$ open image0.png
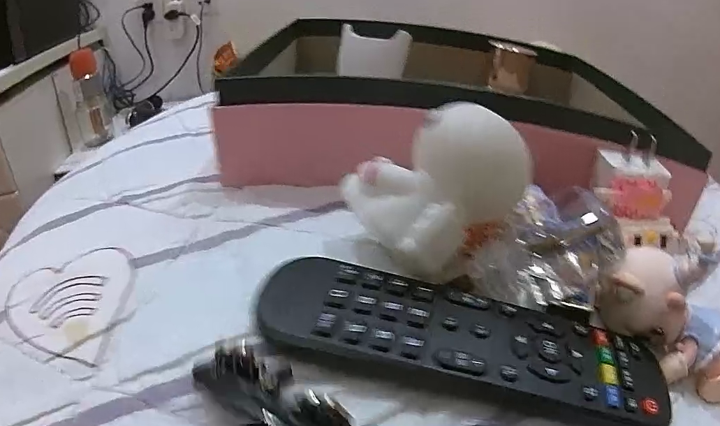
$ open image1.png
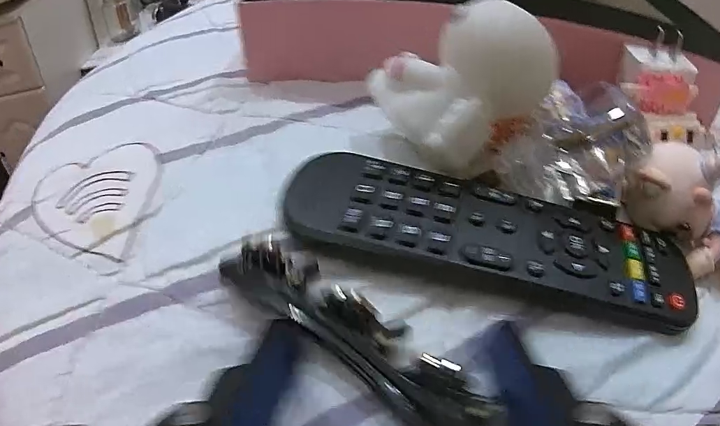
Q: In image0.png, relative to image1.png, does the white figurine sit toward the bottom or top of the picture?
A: Bottom
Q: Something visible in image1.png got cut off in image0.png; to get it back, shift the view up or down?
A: Down
